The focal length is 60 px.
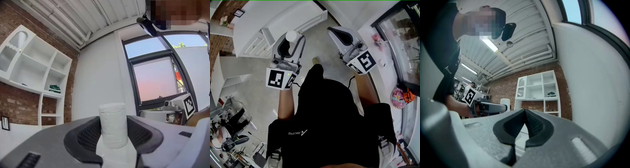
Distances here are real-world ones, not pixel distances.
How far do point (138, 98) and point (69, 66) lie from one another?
1270 mm

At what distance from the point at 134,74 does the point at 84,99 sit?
39.87 inches

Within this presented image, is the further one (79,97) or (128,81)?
(79,97)

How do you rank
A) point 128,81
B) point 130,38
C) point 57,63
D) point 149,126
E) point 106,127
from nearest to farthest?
point 149,126
point 106,127
point 128,81
point 57,63
point 130,38

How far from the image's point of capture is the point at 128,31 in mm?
1193

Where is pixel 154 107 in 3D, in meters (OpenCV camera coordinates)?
(0.711, 0.349, 0.700)

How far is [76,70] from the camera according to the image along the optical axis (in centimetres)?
156.3

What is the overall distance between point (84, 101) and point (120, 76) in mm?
741

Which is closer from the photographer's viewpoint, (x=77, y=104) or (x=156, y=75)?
(x=156, y=75)

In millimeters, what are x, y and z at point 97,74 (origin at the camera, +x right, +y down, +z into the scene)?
(-136, -168, 1099)

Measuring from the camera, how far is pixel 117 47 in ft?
3.472

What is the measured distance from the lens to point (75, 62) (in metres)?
1.598

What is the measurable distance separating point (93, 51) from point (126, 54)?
786 millimetres

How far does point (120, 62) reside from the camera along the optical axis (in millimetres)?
908

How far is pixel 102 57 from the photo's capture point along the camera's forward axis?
1.181m

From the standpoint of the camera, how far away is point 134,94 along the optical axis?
897 millimetres

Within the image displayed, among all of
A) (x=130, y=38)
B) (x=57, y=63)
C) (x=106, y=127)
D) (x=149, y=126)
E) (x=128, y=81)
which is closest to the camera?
(x=149, y=126)

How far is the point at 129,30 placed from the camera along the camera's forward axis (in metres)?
1.159

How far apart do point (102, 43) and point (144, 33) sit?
1.104 meters

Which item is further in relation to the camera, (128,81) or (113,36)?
(113,36)

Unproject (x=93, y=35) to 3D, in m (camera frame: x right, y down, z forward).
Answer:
(-0.355, -1.350, 1.504)

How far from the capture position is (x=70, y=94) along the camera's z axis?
129.2cm

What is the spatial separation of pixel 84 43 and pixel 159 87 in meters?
1.961
